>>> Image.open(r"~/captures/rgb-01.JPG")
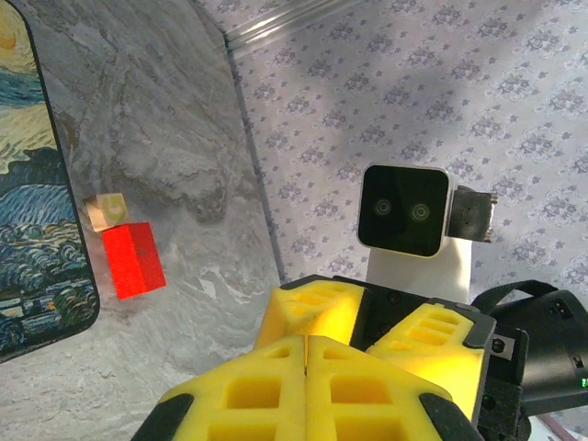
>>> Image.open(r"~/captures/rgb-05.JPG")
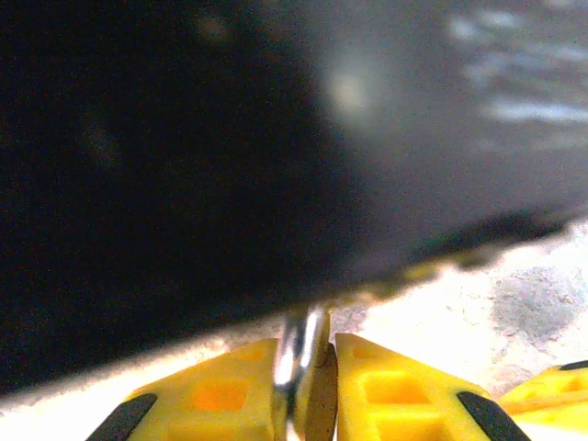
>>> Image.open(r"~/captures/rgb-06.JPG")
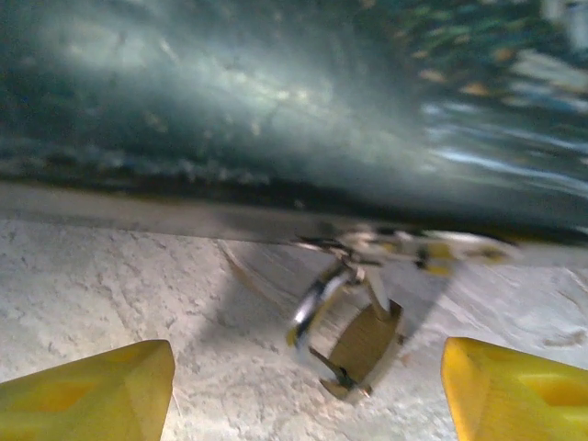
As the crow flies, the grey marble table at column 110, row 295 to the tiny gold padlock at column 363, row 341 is 2.8 inches.
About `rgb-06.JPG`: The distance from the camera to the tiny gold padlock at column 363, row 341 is 3.9 inches.
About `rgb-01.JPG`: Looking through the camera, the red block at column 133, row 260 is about 11.7 inches away.
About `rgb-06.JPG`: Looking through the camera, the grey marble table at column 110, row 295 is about 4.0 inches away.
